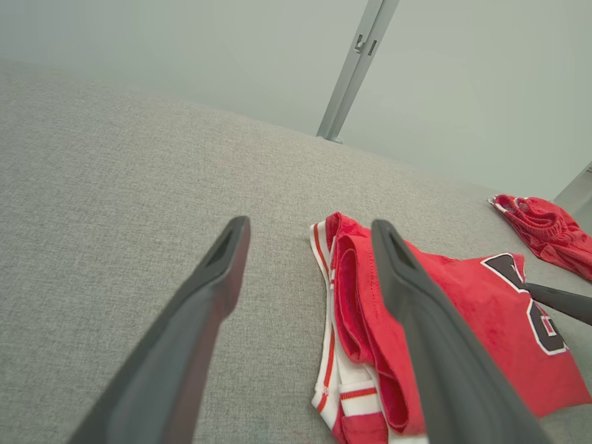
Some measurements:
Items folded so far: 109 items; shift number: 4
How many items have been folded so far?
So far, 109 items have been folded.
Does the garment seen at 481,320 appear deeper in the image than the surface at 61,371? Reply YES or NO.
YES
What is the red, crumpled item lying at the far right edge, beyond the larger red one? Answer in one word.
Fabric
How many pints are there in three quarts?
There are six pints in three quarts.
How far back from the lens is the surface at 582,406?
24.9 centimetres
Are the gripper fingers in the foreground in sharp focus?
No, the gripper fingers in the foreground are blurry.
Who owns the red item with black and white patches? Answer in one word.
Unknown
